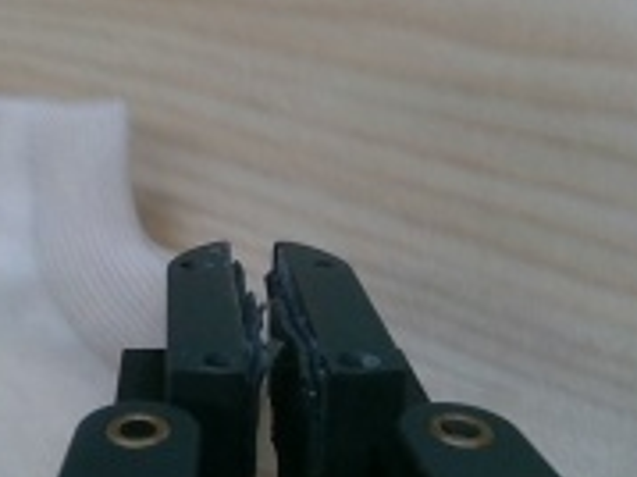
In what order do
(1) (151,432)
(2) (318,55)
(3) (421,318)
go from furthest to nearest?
(2) (318,55) → (3) (421,318) → (1) (151,432)

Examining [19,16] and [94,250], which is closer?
[94,250]

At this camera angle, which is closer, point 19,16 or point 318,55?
point 318,55

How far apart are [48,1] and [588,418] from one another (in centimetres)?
15.1

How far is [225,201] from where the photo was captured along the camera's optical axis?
0.15 metres

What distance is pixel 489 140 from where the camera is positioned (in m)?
0.14

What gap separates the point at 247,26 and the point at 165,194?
0.04m

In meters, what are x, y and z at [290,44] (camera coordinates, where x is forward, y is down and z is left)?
(0.165, -0.041, 0.007)

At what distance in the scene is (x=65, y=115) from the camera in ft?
0.42

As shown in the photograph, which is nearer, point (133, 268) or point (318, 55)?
point (133, 268)

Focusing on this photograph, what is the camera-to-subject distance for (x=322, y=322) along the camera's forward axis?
0.262 ft

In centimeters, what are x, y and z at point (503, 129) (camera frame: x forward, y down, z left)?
(14.6, -1.9, -3.2)

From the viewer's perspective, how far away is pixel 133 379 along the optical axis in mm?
79

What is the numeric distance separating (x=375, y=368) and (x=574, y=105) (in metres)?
0.09

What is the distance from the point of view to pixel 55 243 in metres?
0.11

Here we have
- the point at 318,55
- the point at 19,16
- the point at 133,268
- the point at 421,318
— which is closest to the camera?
the point at 133,268

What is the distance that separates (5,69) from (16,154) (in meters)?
0.06

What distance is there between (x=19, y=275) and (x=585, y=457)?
0.09 meters

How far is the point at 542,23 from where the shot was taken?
6.23 inches

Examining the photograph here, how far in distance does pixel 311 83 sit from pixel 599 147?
0.05m

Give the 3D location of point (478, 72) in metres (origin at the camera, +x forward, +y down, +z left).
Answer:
(0.154, -0.031, -0.029)

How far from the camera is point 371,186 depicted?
143 millimetres

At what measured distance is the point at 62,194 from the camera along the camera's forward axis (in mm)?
118
